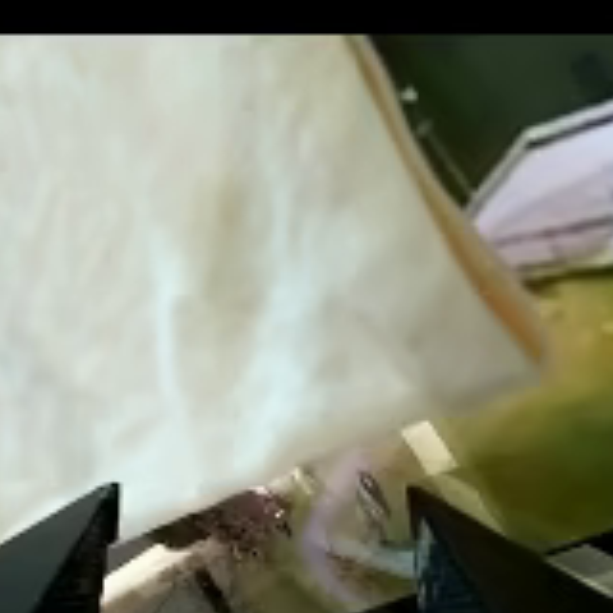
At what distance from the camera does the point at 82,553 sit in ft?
0.445

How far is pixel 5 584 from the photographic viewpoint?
0.378 feet

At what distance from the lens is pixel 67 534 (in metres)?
0.135

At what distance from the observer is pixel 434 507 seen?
0.494 feet

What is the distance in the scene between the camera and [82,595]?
5.41 inches

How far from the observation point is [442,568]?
13.9 centimetres

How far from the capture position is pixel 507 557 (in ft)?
0.422

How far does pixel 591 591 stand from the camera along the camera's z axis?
0.118m
